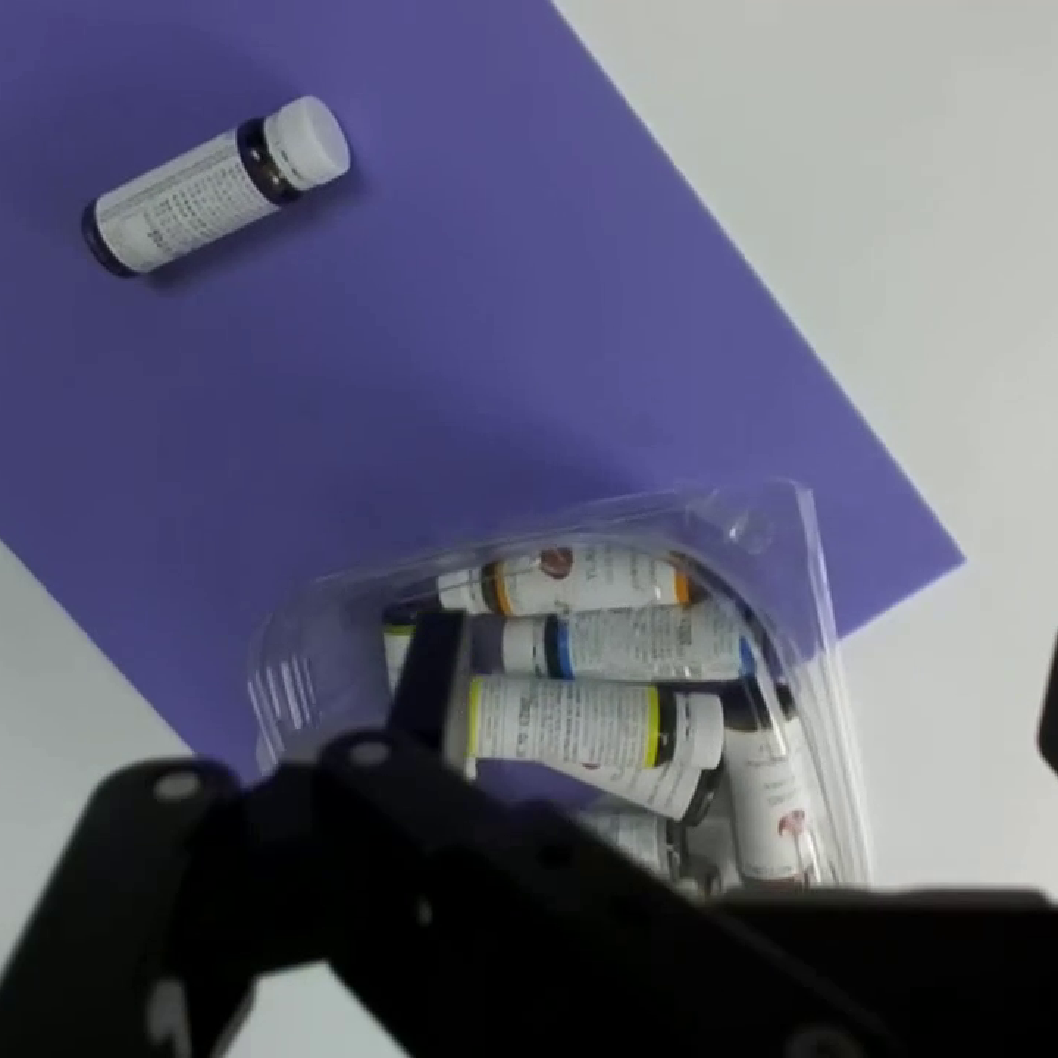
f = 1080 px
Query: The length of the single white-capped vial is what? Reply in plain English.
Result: It's about 8.1 centimetres long.
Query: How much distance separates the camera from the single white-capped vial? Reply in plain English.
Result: I'd estimate 30.0 centimetres.
